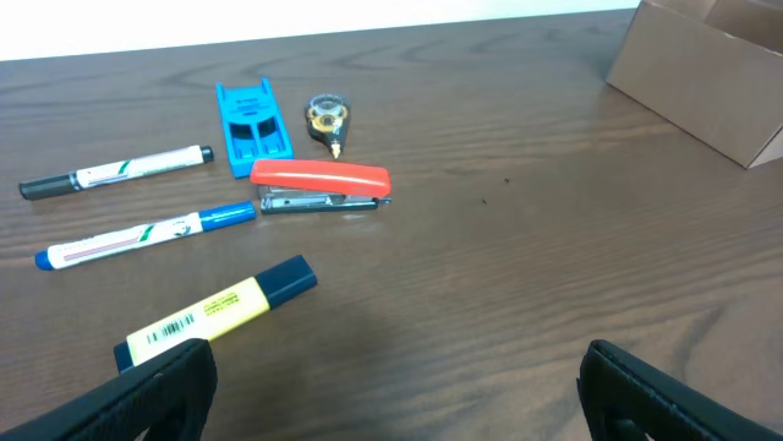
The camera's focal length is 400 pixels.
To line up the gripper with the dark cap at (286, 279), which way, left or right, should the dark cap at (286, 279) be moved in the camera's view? right
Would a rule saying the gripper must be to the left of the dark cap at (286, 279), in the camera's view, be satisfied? no
